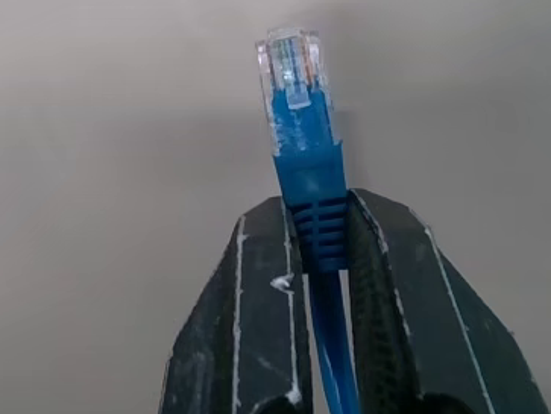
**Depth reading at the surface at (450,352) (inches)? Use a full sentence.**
From the look of it, the surface at (450,352) is 2.5 inches from the camera.

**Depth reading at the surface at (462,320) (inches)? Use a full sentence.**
From the look of it, the surface at (462,320) is 2.6 inches from the camera.

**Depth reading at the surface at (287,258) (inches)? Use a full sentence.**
From the look of it, the surface at (287,258) is 3.0 inches from the camera.

